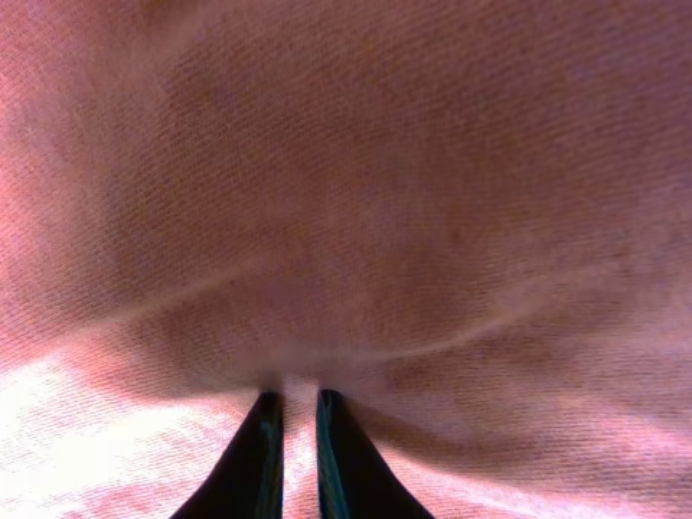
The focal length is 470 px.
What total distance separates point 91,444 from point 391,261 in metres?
0.082

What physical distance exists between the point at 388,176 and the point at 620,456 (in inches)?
2.67

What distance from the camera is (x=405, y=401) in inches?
3.63

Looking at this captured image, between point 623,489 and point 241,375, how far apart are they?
0.249 ft

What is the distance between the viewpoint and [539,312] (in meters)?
0.083

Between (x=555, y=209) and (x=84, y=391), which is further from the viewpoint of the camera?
(x=84, y=391)

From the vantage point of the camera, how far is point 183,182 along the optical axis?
7.8cm

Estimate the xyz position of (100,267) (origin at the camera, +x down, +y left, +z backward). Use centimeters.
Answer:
(0.2, 4.6, -8.4)

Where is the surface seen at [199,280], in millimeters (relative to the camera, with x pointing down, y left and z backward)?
(4, 27, -85)

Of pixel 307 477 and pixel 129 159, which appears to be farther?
pixel 307 477

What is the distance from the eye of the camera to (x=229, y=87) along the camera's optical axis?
2.79 inches

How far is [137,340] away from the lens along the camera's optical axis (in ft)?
0.299

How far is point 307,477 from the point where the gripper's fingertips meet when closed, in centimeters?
1.6

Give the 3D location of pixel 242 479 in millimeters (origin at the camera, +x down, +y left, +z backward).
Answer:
(29, 14, -60)

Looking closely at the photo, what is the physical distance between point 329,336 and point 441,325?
20 millimetres

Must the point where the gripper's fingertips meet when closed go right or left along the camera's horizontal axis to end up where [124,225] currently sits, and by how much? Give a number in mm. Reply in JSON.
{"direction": "left", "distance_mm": 30}

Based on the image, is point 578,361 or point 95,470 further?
point 95,470

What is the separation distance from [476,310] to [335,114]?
41 millimetres

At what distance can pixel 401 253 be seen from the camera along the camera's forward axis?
8.1 centimetres

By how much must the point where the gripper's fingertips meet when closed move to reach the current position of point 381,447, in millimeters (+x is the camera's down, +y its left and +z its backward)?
(4, -17, -3)

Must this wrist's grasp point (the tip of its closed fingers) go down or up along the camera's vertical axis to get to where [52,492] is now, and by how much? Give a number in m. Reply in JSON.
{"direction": "down", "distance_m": 0.024}

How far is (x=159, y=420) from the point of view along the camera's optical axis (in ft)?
0.327

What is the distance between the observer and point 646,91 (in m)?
0.066

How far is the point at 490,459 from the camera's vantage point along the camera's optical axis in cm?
9.5
